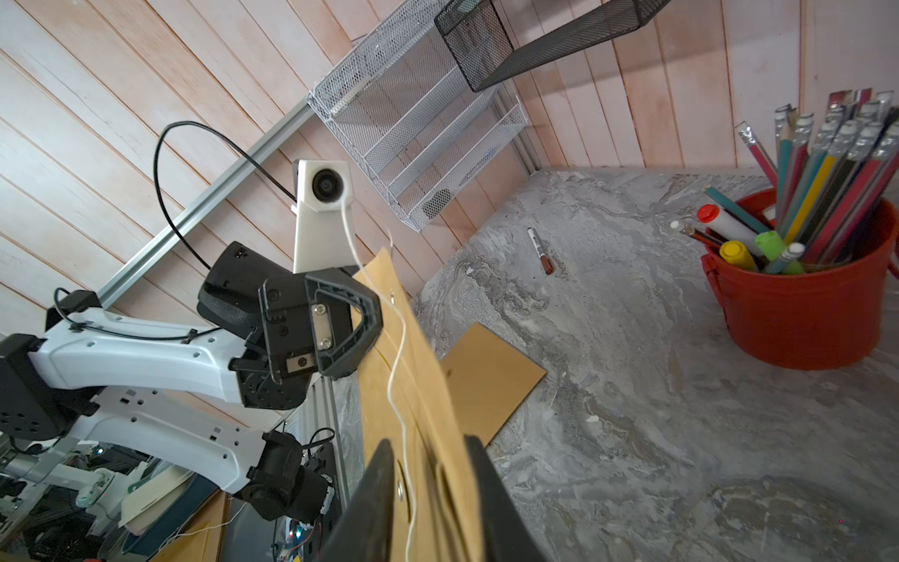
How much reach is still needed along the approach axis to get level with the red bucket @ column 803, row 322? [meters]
0.142

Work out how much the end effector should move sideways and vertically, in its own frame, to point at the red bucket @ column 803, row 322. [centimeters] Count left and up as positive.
[-28.6, -5.0]

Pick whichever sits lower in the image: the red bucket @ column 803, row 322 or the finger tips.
the finger tips

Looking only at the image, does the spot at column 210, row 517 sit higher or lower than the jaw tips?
lower

